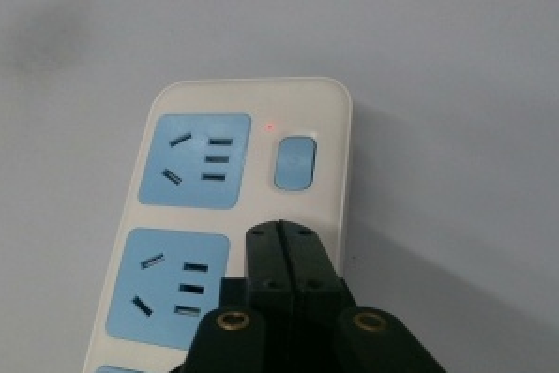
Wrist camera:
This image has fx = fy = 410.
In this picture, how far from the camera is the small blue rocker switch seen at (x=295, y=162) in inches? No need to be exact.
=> approximately 5 in
